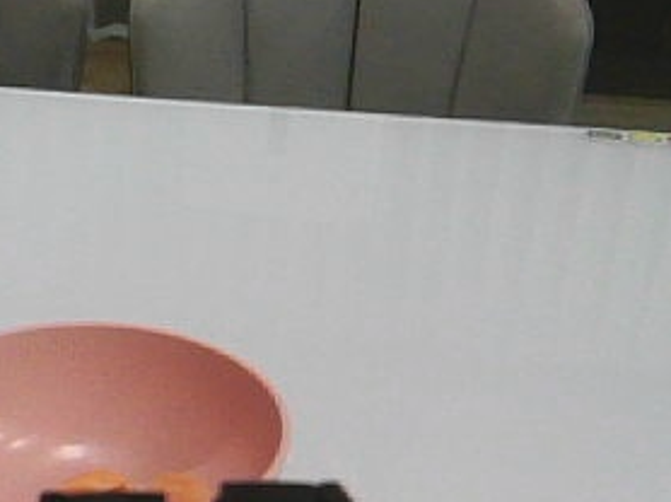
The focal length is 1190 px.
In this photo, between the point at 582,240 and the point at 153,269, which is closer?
the point at 153,269

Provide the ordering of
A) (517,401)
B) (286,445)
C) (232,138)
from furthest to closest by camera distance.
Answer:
(232,138) > (517,401) > (286,445)

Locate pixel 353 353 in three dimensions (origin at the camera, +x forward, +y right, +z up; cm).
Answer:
(56.4, 0.8, -4.8)

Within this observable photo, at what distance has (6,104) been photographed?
0.878 m

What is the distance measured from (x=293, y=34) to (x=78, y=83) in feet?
0.802

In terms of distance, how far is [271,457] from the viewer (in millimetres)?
399

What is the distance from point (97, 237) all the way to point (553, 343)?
252 millimetres

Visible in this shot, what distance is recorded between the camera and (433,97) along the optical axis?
131.9 centimetres

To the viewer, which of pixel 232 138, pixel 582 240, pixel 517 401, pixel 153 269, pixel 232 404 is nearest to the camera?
pixel 232 404

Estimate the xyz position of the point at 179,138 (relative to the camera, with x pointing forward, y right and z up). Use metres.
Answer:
(0.836, -0.110, 0.080)

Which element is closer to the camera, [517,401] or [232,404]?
[232,404]

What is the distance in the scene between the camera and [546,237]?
0.722m

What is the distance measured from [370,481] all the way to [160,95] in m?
0.849

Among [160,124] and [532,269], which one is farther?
[160,124]

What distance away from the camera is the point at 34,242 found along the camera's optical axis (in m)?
0.647

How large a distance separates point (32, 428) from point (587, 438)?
232 mm

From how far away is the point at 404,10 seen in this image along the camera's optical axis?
132.1 centimetres

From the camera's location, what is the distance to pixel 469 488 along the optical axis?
47.2 cm

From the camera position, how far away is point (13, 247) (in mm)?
638

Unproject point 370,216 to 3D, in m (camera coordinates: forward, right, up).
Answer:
(0.730, 0.021, 0.021)

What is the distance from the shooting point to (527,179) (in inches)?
32.04

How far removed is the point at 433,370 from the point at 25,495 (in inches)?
8.30

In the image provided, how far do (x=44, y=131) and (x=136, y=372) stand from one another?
16.56 inches
